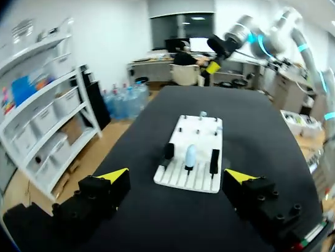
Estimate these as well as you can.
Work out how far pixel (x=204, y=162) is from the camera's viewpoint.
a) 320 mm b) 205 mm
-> a
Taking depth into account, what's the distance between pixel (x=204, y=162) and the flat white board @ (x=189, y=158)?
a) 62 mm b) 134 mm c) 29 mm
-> a
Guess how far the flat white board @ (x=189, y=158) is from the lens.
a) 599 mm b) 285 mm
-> b
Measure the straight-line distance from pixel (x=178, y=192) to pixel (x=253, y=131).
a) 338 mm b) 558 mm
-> a
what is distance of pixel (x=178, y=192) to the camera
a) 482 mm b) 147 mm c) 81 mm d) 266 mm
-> d
